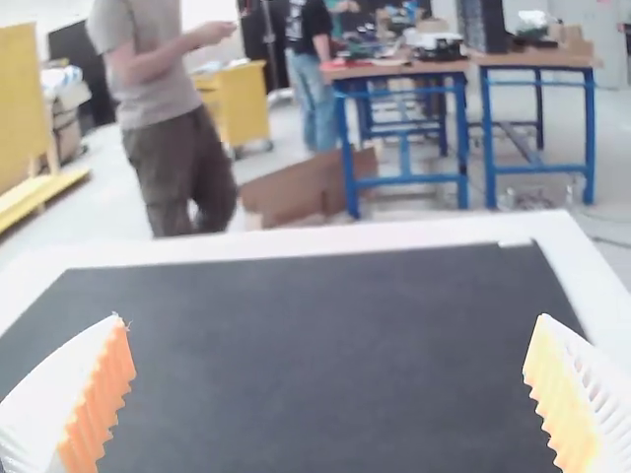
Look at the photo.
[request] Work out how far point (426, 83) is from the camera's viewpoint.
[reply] Roughly 3.25 m
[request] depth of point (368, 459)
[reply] Roughly 0.54 m
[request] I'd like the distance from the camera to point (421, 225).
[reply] Roughly 1.14 m
